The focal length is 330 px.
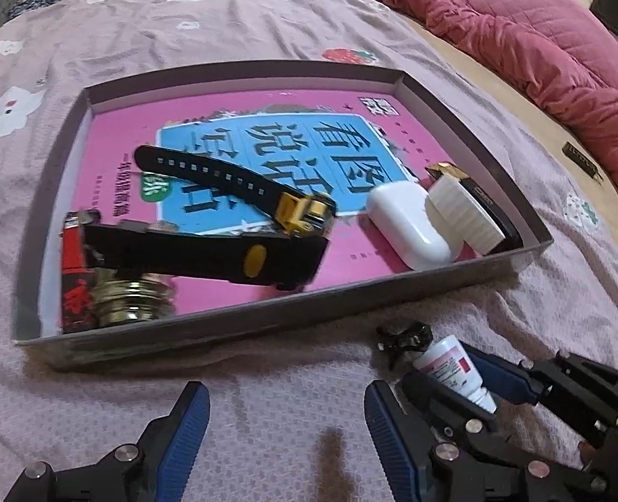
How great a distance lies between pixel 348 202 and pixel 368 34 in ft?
1.416

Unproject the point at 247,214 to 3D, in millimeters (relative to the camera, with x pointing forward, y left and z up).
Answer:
(178, 34, 21)

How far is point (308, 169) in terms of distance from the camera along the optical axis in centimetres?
20.9

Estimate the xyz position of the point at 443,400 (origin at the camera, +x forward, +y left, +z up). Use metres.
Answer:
(0.126, -0.061, -0.064)

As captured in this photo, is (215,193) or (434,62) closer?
(215,193)

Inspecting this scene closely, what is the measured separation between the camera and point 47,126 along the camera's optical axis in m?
0.208

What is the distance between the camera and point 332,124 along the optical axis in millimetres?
251

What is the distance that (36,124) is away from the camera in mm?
210

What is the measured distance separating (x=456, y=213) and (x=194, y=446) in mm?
158

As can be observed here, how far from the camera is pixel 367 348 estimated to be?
0.156m

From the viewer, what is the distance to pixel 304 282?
0.439 feet

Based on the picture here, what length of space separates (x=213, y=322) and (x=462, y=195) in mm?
134

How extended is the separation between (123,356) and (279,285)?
0.074m

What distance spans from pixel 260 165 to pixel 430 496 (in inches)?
7.62

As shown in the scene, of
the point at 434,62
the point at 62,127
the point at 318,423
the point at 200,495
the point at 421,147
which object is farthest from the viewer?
the point at 434,62

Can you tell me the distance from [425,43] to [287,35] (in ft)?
0.877

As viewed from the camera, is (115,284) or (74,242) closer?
(115,284)

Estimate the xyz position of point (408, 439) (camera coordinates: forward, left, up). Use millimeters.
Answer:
(78, -29, -51)

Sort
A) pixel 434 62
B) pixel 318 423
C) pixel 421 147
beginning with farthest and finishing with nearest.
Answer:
pixel 434 62
pixel 421 147
pixel 318 423

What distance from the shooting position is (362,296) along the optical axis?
0.140m

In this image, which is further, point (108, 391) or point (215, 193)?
point (215, 193)

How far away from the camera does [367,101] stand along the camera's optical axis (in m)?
0.292

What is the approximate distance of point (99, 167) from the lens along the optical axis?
0.187 m
